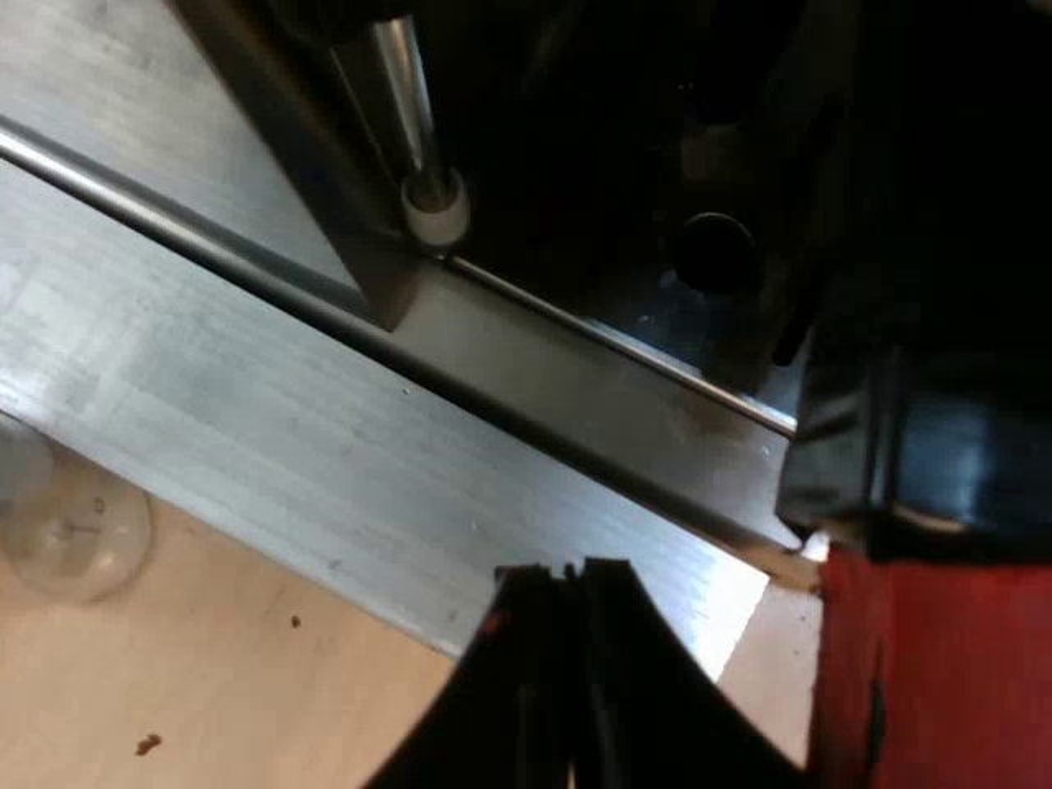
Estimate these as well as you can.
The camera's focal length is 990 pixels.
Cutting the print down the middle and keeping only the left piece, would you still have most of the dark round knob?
no
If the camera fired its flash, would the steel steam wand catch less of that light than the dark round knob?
no
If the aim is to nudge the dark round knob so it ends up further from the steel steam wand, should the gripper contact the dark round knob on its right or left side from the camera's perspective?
left
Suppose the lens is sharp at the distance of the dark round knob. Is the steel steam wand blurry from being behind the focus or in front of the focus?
in front of the focus
